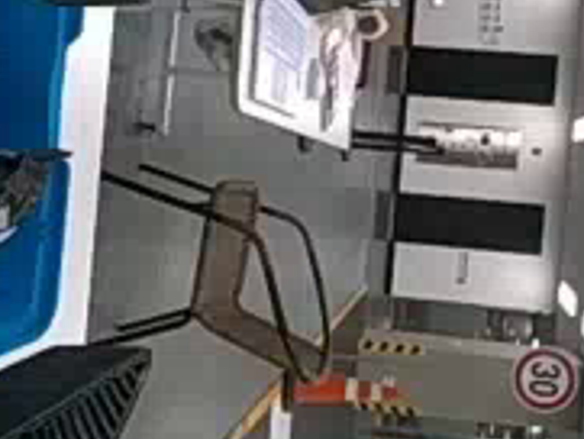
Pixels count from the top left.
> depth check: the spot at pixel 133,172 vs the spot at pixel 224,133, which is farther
spot at pixel 224,133
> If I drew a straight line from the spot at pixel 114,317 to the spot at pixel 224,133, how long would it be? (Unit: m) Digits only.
1.20
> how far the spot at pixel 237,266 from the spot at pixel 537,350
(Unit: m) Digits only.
3.29
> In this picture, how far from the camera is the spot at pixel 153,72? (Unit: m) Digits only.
2.54
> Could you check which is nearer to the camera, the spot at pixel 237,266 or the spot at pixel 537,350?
spot at pixel 237,266
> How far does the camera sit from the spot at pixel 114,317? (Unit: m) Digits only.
2.47
